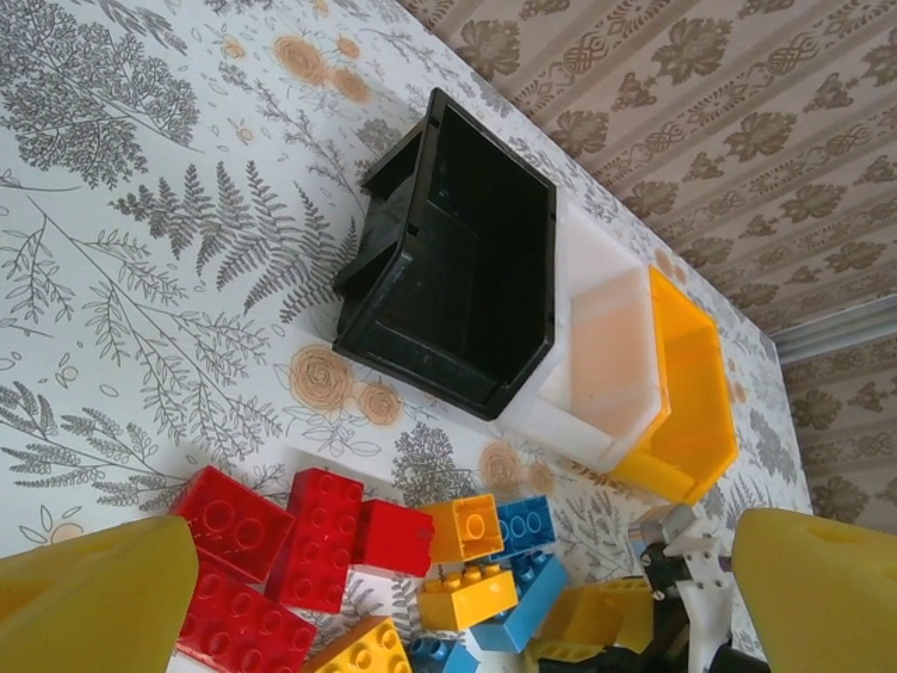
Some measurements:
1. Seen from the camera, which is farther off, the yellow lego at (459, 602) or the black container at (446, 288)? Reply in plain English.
The black container is the farther one.
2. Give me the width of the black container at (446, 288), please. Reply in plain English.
About 14.0 cm across.
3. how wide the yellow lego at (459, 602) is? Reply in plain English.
About 2.7 cm, judging by the image.
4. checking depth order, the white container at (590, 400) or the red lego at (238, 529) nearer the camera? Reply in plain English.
The nearer one is the red lego.
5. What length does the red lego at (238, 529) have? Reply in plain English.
around 4.9 cm
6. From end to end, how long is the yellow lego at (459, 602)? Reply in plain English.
close to 5.5 cm
